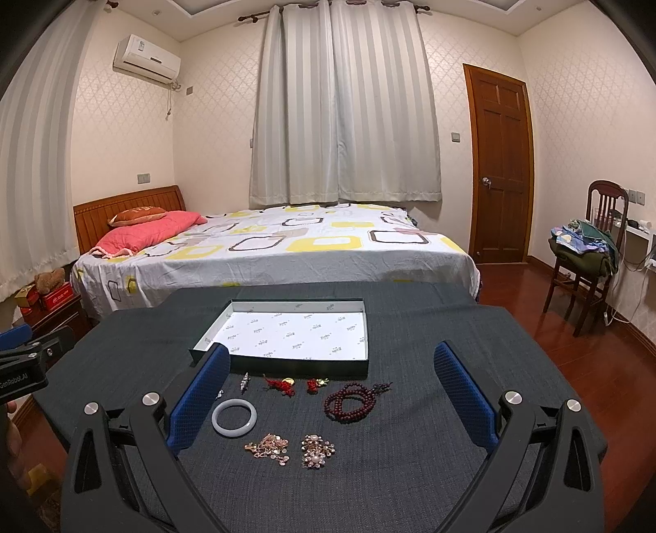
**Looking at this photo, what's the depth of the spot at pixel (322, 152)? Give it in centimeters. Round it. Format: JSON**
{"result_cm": 192}

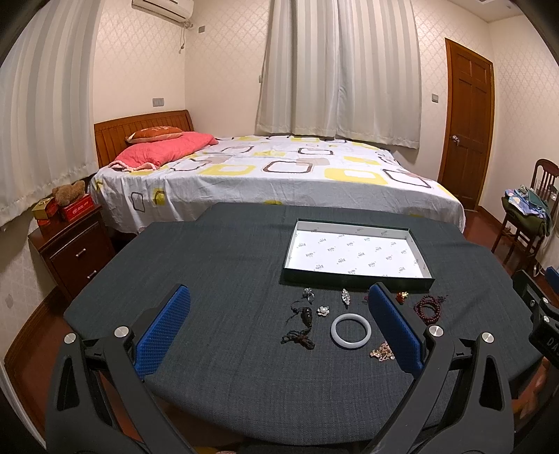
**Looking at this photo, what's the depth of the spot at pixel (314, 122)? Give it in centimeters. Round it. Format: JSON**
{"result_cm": 189}

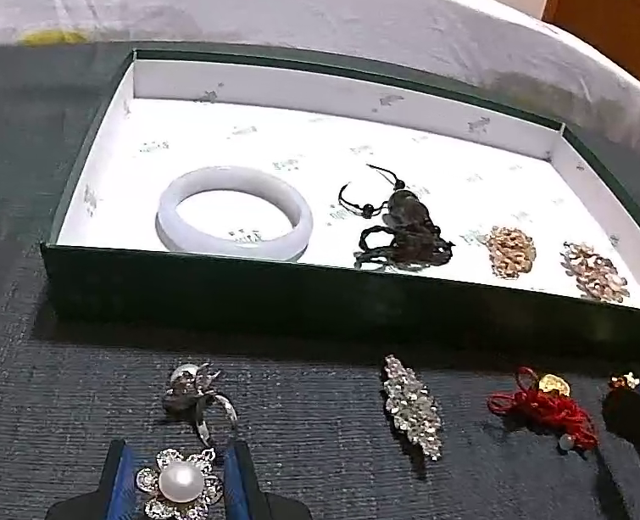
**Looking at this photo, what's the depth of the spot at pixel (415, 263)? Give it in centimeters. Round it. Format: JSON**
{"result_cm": 24}

